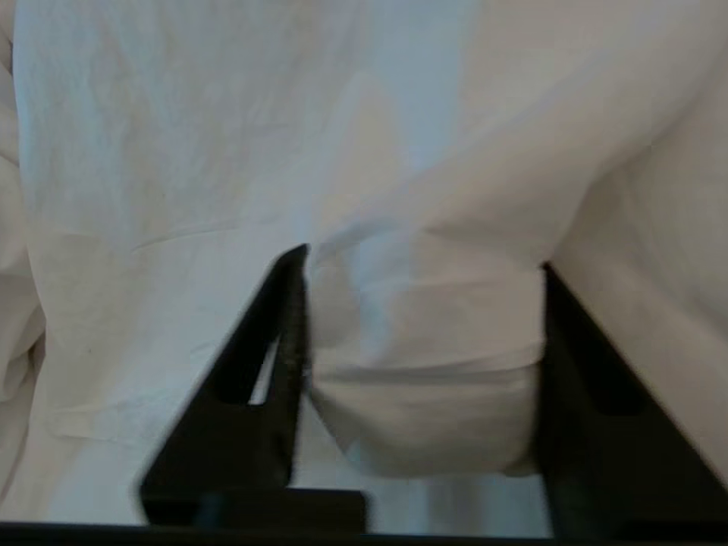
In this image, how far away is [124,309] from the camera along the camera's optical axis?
8.99 inches

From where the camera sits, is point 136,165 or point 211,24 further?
point 136,165

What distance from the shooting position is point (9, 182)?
0.920ft

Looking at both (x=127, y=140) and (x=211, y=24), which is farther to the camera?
(x=127, y=140)

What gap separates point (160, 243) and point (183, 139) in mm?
46

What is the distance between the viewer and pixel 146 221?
8.38 inches

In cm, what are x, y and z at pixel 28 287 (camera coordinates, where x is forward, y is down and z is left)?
(30.3, 0.9, 20.8)

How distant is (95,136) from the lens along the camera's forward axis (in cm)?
22.2

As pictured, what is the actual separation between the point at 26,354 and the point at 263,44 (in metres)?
0.277

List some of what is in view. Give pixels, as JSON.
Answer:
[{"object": "duvet", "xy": [421, 379]}]

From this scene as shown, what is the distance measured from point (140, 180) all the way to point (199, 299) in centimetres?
6.2

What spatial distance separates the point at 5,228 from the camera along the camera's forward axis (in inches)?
10.95

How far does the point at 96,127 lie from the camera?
219mm

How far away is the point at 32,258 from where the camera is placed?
0.875 ft

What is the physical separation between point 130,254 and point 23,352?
6.25 inches

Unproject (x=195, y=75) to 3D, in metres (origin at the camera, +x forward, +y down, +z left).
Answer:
(0.179, -0.071, 0.061)

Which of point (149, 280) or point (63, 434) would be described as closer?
point (149, 280)

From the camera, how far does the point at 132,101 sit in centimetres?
20.3
